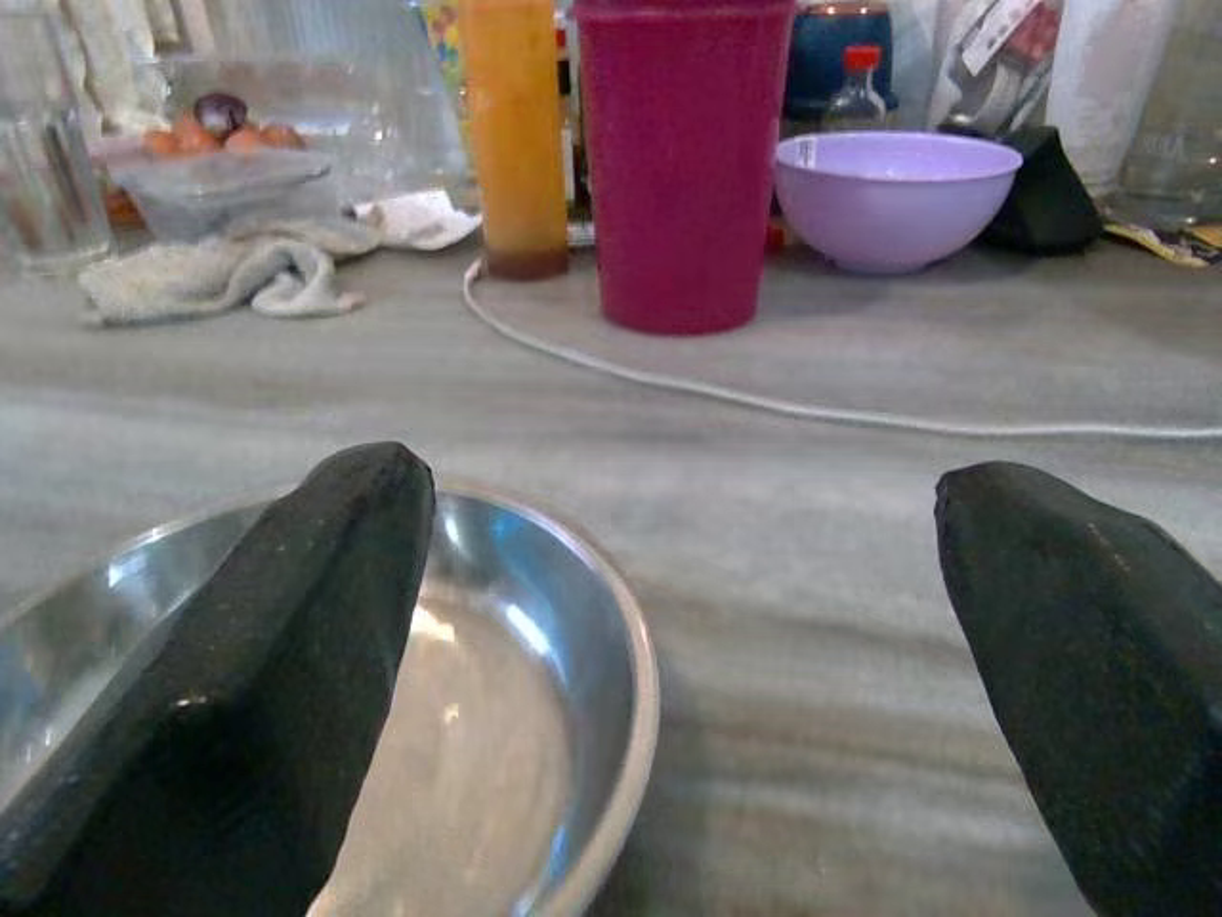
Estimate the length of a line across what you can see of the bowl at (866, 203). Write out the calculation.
Actual span ~ 11.5 cm
Endpoints: (781, 203), (1001, 203)
Apparent span = 1001 - 781 = 220 px
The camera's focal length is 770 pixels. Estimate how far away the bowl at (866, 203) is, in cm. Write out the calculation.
Distance = focal length * actual span / apparent span = 770 * 11.5 / 220 = 40.2 cm
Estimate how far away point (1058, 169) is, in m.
0.454
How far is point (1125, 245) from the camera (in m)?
0.471
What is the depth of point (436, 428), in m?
0.310
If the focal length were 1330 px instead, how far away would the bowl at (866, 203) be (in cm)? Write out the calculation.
Distance = focal length * actual span / apparent span = 1330 * 11.5 / 220 = 69.5 cm
